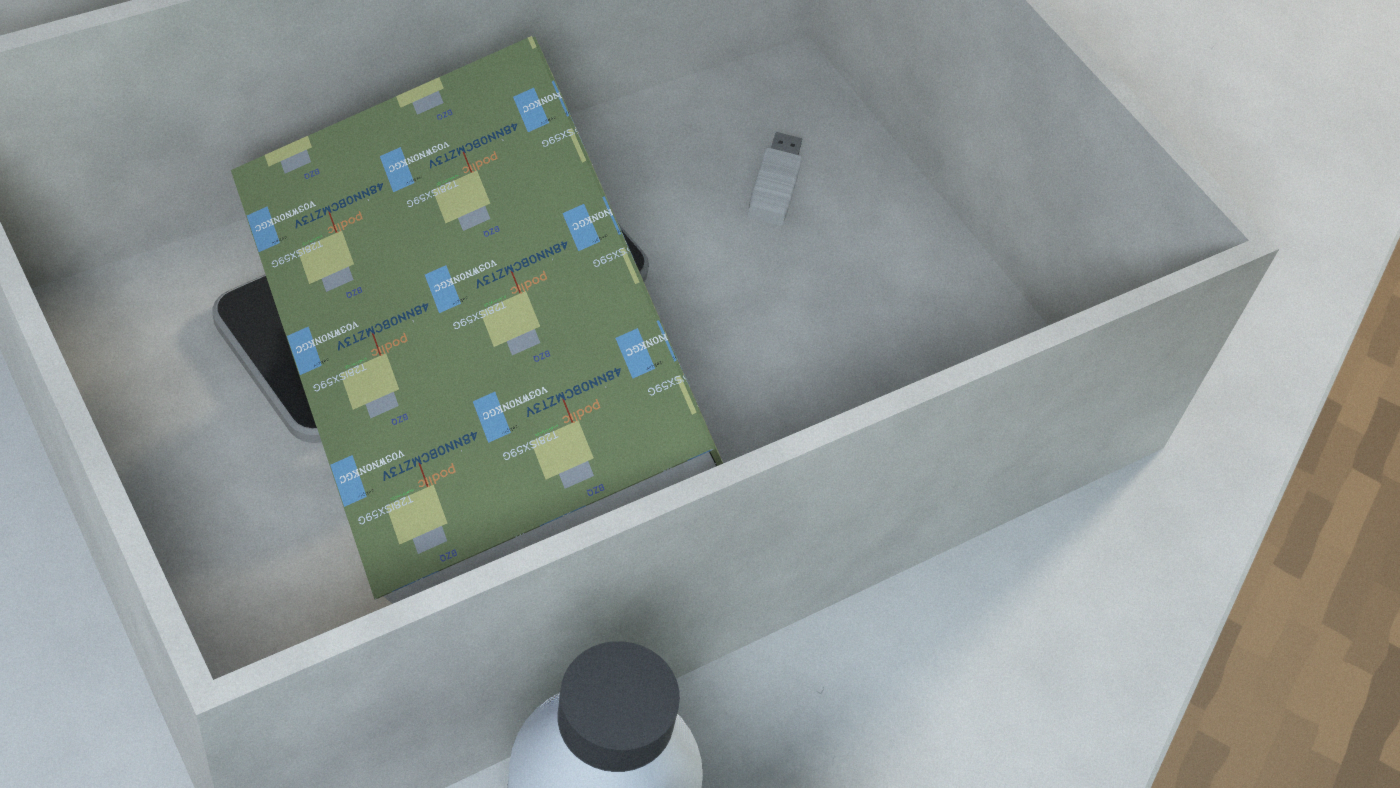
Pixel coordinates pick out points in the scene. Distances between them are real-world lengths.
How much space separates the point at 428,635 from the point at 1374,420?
4.863 feet

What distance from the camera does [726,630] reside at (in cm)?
60.5

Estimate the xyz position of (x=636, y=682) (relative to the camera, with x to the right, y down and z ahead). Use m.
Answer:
(-0.016, 0.073, 0.448)

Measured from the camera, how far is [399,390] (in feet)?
1.923

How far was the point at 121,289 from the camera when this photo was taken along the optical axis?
681 millimetres

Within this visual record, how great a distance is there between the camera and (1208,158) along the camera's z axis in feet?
2.621

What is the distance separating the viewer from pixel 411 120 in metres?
0.624

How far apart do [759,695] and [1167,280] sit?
0.197 metres

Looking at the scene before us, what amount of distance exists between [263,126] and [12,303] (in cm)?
16.9

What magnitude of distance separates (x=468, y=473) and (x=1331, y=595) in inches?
49.88

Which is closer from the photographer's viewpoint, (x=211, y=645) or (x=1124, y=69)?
(x=211, y=645)

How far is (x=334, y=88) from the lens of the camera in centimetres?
67.9

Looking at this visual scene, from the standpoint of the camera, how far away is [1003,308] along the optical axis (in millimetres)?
728

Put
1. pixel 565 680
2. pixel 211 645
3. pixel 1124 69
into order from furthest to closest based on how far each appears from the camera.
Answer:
1. pixel 1124 69
2. pixel 211 645
3. pixel 565 680

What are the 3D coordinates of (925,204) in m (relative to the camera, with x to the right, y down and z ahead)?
(0.096, -0.081, 0.757)

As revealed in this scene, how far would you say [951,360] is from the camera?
0.709 meters

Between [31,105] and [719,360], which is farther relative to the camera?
[719,360]
